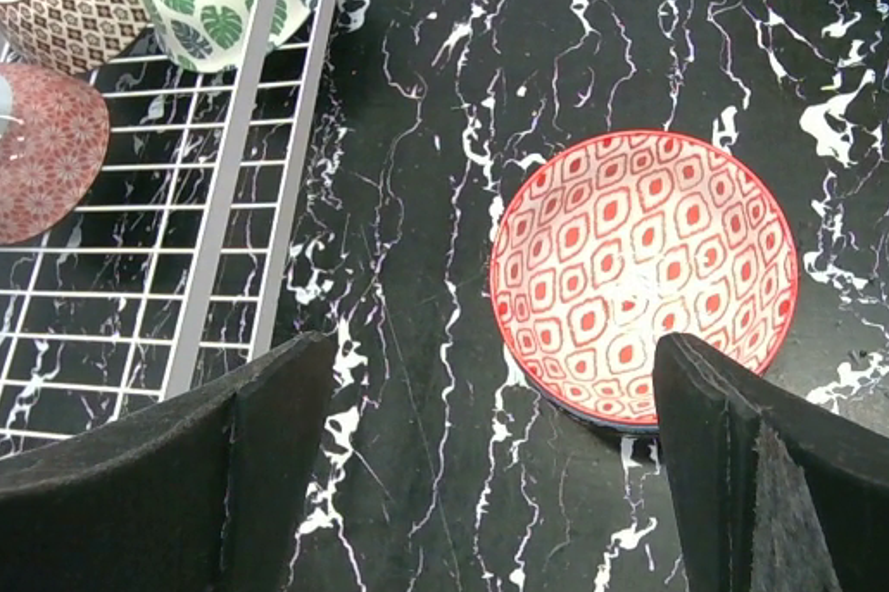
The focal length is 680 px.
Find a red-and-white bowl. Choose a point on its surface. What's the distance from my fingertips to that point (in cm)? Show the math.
Where the fingertips would meet: pixel (492, 345), depth ≈ 14.9 cm
Red-and-white bowl: pixel (644, 277), depth ≈ 31.1 cm
Ahead = object depth - fingertip depth = 31.1 - 14.9 = 16.2 cm
Right of the fingertips ≈ 6.1 cm
Down from the fingertips ≈ -1.3 cm
Distance = sqrt(ahead^2 + right^2 + down^2) = sqrt(16.2^2 + 6.1^2 + (-1.3)^2) = 17.4 cm
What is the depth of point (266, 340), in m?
0.340
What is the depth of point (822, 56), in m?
0.370
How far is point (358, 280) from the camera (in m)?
0.395
